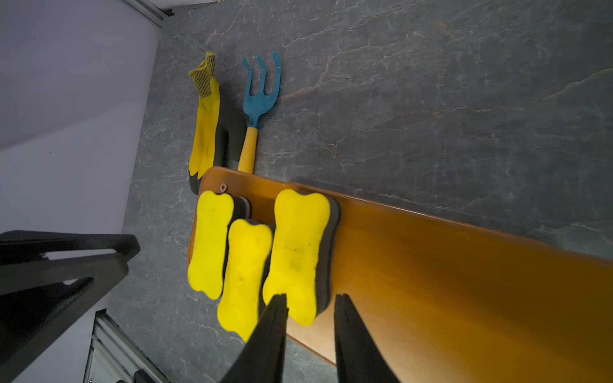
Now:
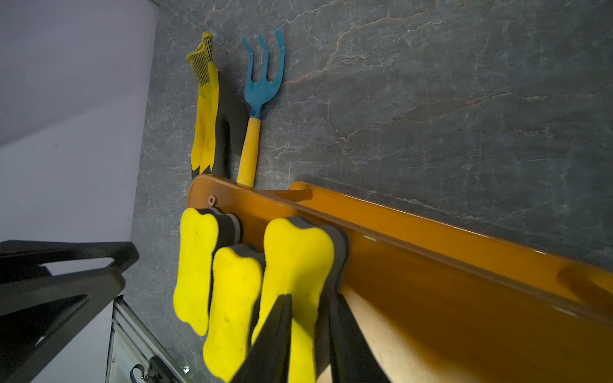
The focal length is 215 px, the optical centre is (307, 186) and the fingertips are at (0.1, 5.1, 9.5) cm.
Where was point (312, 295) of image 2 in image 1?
[314, 244]
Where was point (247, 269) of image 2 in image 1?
[260, 233]
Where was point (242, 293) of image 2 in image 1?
[255, 253]
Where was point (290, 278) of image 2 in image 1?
[296, 233]
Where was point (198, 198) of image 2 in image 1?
[210, 187]
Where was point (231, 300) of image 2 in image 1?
[245, 261]
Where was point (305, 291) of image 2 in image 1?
[308, 241]
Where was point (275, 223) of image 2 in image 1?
[283, 193]
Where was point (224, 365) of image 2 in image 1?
[237, 318]
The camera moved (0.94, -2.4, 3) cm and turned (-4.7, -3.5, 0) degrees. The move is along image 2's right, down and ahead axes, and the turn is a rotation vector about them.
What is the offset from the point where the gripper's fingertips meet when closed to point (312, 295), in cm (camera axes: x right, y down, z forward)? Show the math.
Match in image 1: (314, 244)
Lens distortion: small
Without the rotation = (314, 244) rotated by (4.7, 3.5, 0) degrees = (327, 226)
Shift in y = 226 - 295 = -69 px
Pixels from centre = 226 - 186 = 40 px
Depth = (focal length * move down - pixels from centre * move ahead) / shift = (215 * (-2.4) - 40 * 3) / (-69) = (-516 - 120) / (-69) = -636 / (-69) = 9.2 cm
Right of the camera ~ 0.2 cm
Down from the camera ~ 4.4 cm
Offset = (right, down, depth) - fingertips = (0.2, 4.4, 9.2) - (0.1, 5.1, 9.5) = (0.1, -0.7, -0.3) cm
Would the fingertips close on that exact spot? yes
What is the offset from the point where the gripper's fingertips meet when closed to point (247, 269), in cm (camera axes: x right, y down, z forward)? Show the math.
Match in image 1: (260, 233)
Lens distortion: small
Without the rotation = (260, 233) rotated by (4.7, 3.5, 0) degrees = (274, 214)
Shift in y = 214 - 269 = -55 px
Pixels from centre = 214 - 186 = 28 px
Depth = (focal length * move down - pixels from centre * move ahead) / shift = (215 * (-2.4) - 28 * 3) / (-55) = (-516 - 84) / (-55) = -600 / (-55) = 10.9 cm
Right of the camera ~ -3.1 cm
Down from the camera ~ 4.0 cm
Offset = (right, down, depth) - fingertips = (-3.1, 4.0, 10.9) - (0.1, 5.1, 9.5) = (-3.2, -1.1, 1.4) cm
Would the fingertips close on that exact spot? no
